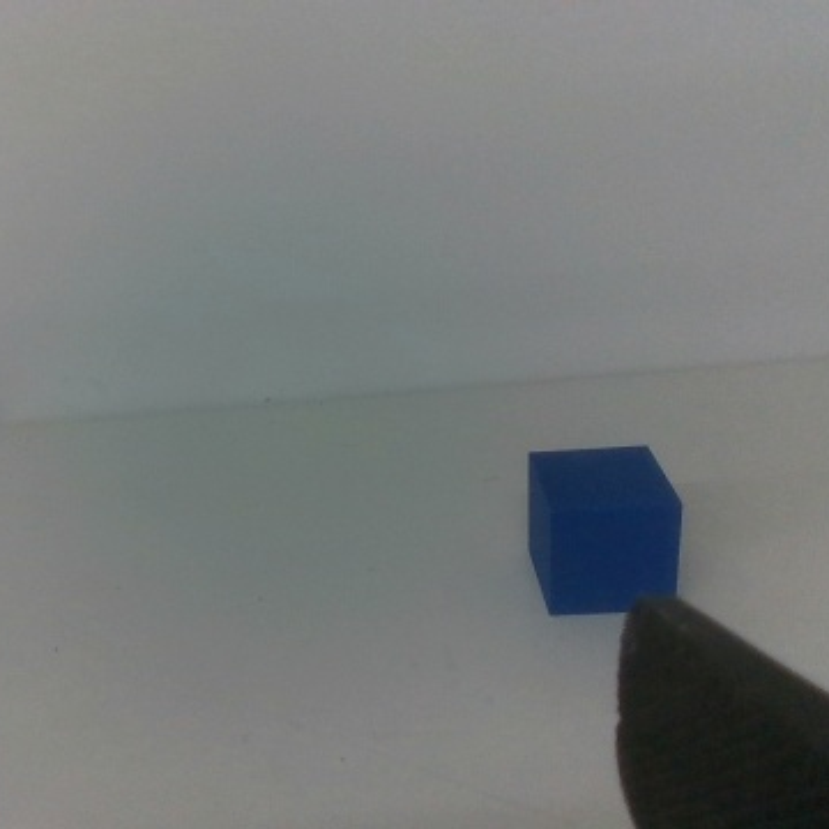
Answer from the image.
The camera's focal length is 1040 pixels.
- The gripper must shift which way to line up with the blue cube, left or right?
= right
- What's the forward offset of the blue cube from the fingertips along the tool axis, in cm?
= 25.6
